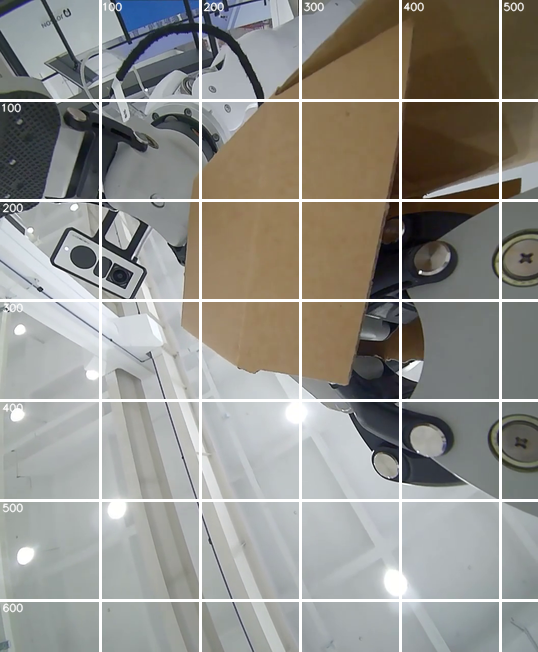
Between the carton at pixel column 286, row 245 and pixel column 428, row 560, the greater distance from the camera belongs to pixel column 428, row 560.
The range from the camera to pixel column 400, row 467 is 7 cm.
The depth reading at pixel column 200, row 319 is 11 cm.
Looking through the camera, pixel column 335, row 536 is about 303 cm away.
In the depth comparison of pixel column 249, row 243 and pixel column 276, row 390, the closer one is pixel column 249, row 243.
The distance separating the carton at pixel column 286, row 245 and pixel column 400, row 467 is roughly 7 cm.
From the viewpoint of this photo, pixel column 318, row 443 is 331 cm away.
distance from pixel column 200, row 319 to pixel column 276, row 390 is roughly 357 cm
